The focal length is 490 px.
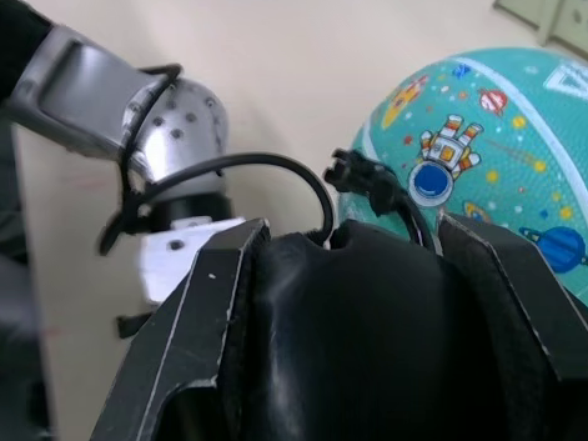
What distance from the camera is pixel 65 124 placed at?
0.894 ft

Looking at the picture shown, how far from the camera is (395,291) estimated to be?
7.5cm

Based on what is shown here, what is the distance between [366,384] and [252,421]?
0.016 metres

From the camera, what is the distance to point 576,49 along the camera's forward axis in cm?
49.7

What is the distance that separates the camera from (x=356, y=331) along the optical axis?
7.0 cm

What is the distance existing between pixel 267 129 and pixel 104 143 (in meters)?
0.152

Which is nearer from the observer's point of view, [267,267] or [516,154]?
[267,267]

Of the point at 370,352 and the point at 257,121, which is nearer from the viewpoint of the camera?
the point at 370,352

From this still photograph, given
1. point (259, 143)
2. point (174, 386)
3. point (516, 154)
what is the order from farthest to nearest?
point (259, 143) → point (516, 154) → point (174, 386)

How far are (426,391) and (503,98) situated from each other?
183 millimetres

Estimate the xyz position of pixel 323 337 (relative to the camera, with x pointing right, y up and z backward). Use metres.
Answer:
(0.004, -0.016, -0.069)

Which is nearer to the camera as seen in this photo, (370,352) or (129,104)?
(370,352)

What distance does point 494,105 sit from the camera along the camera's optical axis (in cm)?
21.3

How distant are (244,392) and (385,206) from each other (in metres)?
0.137

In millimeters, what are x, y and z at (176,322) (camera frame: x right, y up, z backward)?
(-16, -14, -67)

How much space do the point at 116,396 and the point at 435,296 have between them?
0.047m

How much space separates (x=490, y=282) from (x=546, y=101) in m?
0.171

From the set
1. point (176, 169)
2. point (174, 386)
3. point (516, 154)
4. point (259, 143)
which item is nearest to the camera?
point (174, 386)

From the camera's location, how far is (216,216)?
26.8cm

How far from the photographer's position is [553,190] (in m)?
0.197

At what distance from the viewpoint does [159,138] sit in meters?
0.270

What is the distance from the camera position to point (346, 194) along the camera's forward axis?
0.758ft

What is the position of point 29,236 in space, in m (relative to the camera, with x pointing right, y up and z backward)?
(-0.179, -0.011, -0.330)
